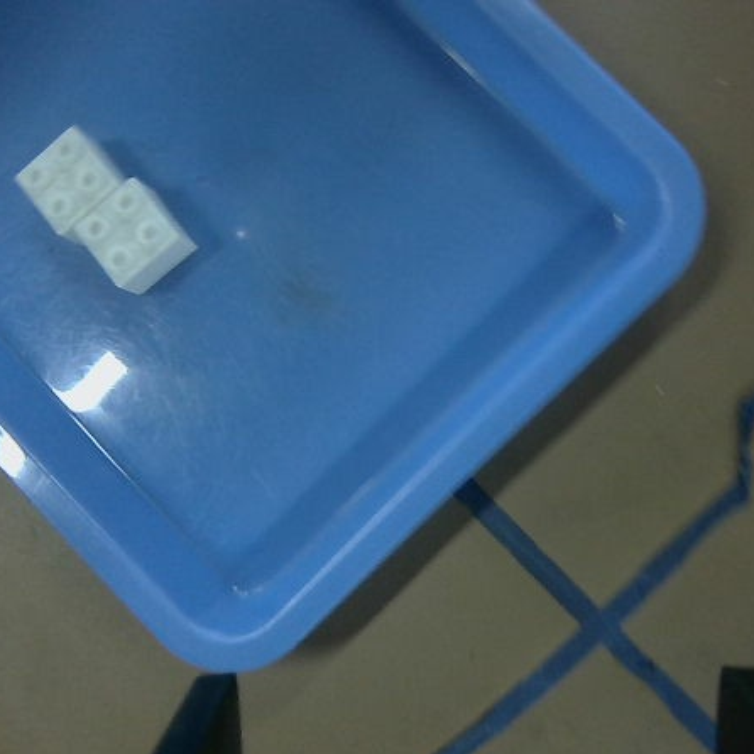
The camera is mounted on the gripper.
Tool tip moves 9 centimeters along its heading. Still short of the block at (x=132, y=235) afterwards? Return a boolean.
true

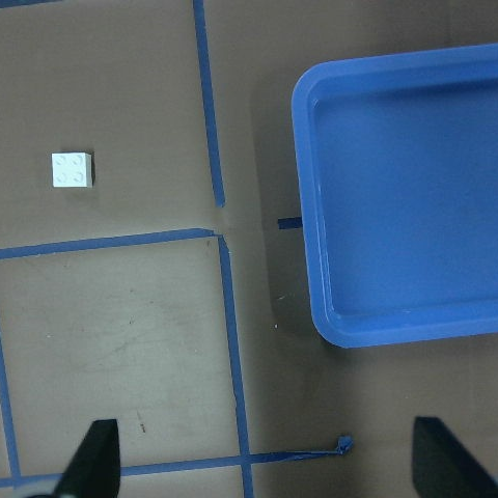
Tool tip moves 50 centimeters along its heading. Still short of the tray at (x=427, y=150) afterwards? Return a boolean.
false

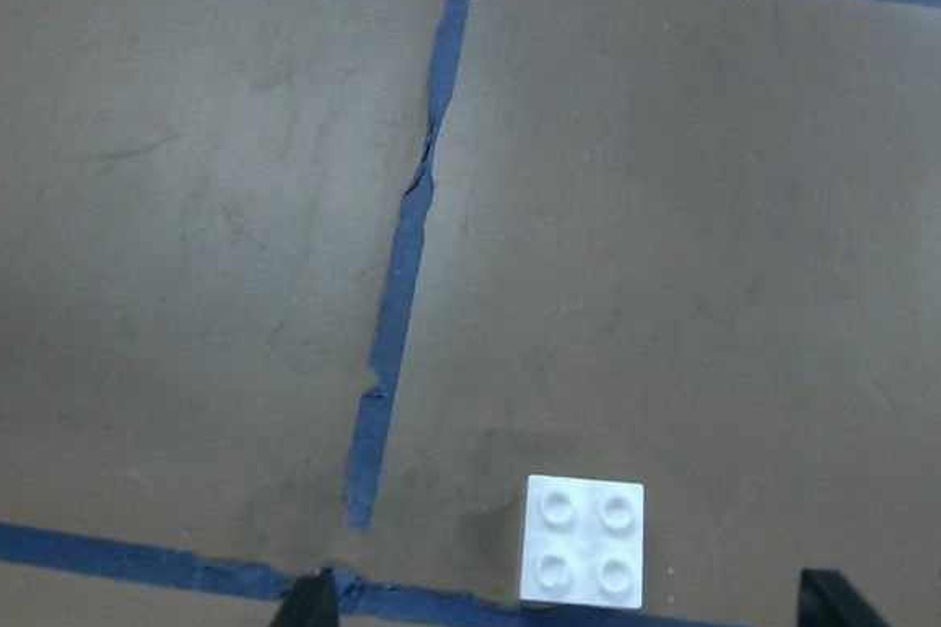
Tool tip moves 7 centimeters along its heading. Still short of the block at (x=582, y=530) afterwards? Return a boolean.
false

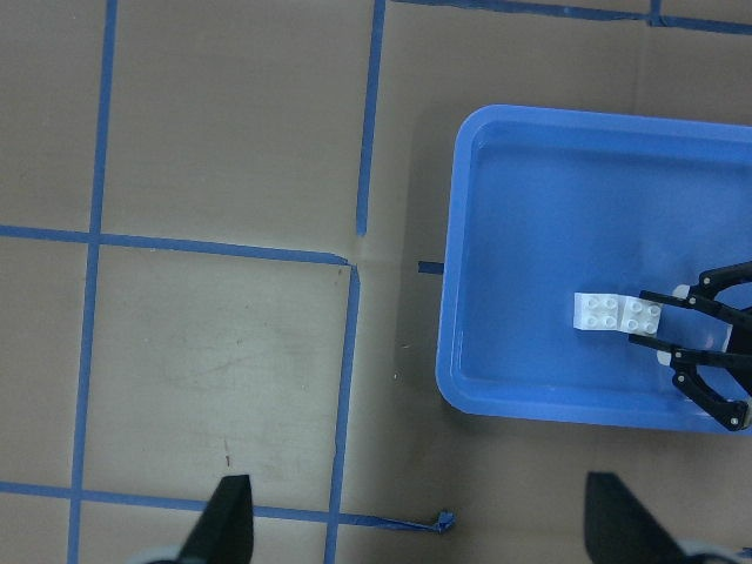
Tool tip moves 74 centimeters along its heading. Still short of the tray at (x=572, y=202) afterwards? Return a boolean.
false

